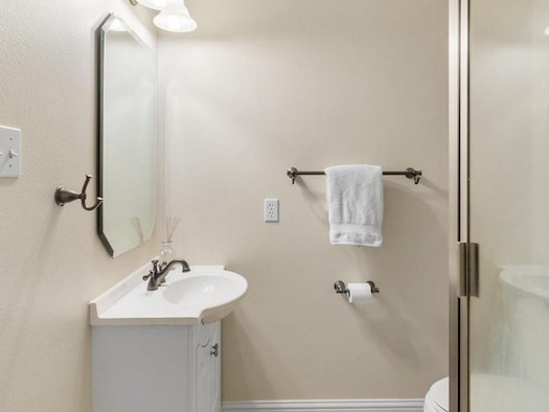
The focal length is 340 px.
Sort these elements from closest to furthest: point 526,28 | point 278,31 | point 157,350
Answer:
point 526,28
point 157,350
point 278,31

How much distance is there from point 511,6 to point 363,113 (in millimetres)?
1094

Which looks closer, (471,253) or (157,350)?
(471,253)

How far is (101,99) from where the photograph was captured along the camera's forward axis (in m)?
1.22

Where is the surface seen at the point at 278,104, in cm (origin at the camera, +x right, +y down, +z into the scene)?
(2, -55, 179)

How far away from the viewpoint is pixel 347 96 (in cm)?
178

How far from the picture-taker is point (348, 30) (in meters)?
1.76

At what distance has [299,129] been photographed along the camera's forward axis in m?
1.79

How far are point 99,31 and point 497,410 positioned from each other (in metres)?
1.64

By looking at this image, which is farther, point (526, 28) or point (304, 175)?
point (304, 175)

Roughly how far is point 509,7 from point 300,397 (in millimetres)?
1897

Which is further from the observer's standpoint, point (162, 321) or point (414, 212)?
point (414, 212)

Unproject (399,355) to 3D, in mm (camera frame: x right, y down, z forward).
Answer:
(683, 806, 1846)

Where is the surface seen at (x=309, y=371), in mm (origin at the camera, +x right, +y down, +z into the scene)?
(188, 890, 1849)

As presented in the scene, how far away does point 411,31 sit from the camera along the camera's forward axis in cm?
176

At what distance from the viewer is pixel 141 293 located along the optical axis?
1.44m

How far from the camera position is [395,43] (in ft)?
5.79

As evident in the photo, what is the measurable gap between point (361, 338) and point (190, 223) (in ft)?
3.65

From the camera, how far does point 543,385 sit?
0.66m

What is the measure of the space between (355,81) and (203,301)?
1.37 m

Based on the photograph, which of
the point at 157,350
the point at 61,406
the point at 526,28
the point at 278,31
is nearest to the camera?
the point at 526,28

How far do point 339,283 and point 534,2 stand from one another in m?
1.43

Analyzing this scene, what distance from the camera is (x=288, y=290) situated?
1.83m
